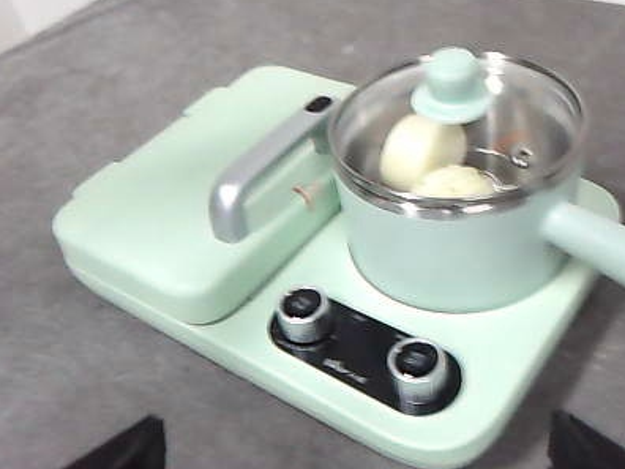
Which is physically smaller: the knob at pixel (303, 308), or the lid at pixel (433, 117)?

the knob

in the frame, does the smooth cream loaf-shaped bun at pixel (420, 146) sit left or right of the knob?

right

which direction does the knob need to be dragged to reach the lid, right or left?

right

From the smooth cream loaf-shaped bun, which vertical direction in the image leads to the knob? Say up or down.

down

